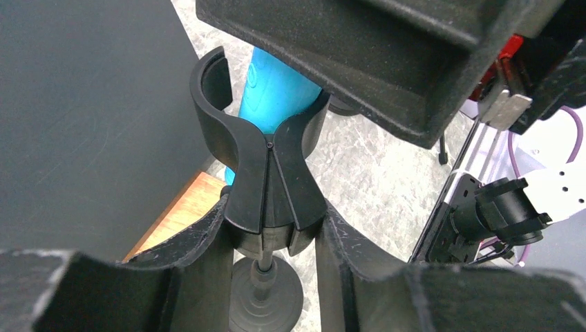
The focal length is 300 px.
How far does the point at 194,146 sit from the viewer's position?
400 millimetres

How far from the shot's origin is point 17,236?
0.253 meters

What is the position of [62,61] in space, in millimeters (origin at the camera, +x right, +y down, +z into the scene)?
(-190, -88, 244)

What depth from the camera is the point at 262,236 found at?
0.111 meters

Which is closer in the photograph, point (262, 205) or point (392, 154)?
point (262, 205)

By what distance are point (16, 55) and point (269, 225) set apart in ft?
0.813

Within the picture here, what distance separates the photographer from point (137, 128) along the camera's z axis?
0.320 metres

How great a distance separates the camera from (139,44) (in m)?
0.297

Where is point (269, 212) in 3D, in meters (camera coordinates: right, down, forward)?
(-0.008, 0.017, 0.113)

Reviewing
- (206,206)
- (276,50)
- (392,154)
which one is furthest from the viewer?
(392,154)

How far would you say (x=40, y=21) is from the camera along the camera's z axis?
225 millimetres

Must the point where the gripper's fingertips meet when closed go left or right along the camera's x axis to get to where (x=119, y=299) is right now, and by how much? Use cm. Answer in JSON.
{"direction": "left", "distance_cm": 1.8}

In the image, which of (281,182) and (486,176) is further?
(486,176)

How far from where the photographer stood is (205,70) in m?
0.151

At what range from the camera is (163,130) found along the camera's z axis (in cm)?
35.1

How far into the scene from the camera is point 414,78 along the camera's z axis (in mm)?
69

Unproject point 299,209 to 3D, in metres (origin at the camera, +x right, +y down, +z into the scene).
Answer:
(0.003, 0.016, 0.113)

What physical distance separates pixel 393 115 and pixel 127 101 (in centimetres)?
30.7

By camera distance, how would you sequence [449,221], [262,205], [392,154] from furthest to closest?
[392,154]
[449,221]
[262,205]

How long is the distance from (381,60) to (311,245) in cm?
39.3

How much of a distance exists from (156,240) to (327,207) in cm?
33.9

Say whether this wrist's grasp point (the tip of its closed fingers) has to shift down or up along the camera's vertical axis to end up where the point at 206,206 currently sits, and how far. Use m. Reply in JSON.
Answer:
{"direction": "down", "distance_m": 0.035}

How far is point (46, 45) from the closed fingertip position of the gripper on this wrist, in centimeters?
23.4

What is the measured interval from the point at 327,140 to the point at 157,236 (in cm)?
30.7

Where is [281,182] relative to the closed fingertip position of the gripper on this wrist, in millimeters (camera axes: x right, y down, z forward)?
(2, -11, -29)

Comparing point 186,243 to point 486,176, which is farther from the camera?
point 486,176

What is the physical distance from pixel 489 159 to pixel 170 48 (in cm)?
60.3
